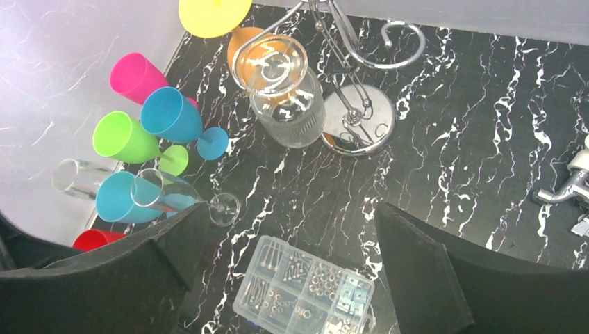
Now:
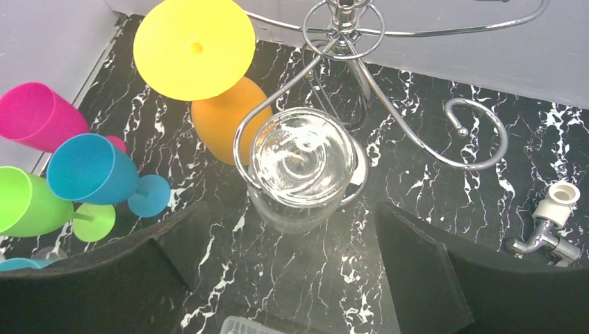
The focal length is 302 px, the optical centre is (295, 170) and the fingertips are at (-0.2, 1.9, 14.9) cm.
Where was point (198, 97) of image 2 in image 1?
[217, 34]
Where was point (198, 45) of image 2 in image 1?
[218, 0]
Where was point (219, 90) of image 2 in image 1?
[228, 28]
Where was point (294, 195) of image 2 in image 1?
[266, 92]
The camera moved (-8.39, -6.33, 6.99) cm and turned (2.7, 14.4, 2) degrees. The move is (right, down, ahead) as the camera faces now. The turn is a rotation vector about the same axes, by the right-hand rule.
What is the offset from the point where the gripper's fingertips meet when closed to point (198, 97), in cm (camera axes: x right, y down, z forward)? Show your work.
In image 1: (217, 34)
Lens distortion: small
With the camera's turn undone = (217, 34) rotated by (-2.7, -14.4, -2) degrees = (126, 42)
Disparity in x = 126 − 198 = -72 px
Pixels from centre = 126 − 295 = -169 px
Depth = (focal length × move right − pixels from centre × move ahead) / disparity = (302 × (-8.39) − (-169) × 6.99) / (-72) = (-2533.78 − (-1181.31)) / (-72) = -1352.47 / (-72) = 18.8 cm
Right of the camera = (x − centre x) × depth / focal length = (198 − 295) × 18.8 / 302 = -6.0 cm
Down from the camera = (y − centre y) × depth / focal length = (97 − 170) × 18.8 / 302 = -4.5 cm
Offset = (right, down, depth) − fingertips = (-6.0, -4.5, 18.8) − (-0.2, 1.9, 14.9) = (-5.8, -6.4, 3.9) cm
If I closed now, would that point be between the fingertips? no
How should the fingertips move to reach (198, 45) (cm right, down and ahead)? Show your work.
In image 1: (218, 0)
Lens distortion: small
With the camera's turn undone = (218, 0) rotated by (-2.7, -14.4, -2) degrees = (127, 6)
Disparity in x = 127 − 198 = -71 px
Pixels from centre = 127 − 295 = -168 px
Depth = (focal length × move right − pixels from centre × move ahead) / disparity = (302 × (-8.39) − (-168) × 6.99) / (-71) = (-2533.78 − (-1174.32)) / (-71) = -1359.46 / (-71) = 19.1 cm
Right of the camera = (x − centre x) × depth / focal length = (198 − 295) × 19.1 / 302 = -6.1 cm
Down from the camera = (y − centre y) × depth / focal length = (45 − 170) × 19.1 / 302 = -7.9 cm
Offset = (right, down, depth) − fingertips = (-6.1, -7.9, 19.1) − (-0.2, 1.9, 14.9) = (-5.9, -9.8, 4.2) cm
If I closed now, would that point be between the fingertips? no
